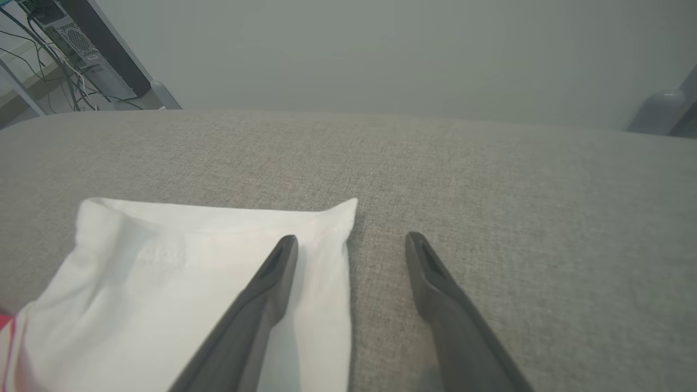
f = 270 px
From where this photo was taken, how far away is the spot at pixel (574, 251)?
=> 113 mm
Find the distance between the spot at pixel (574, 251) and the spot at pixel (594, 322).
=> 29 mm
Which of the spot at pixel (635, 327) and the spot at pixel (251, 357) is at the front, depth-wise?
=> The spot at pixel (251, 357)
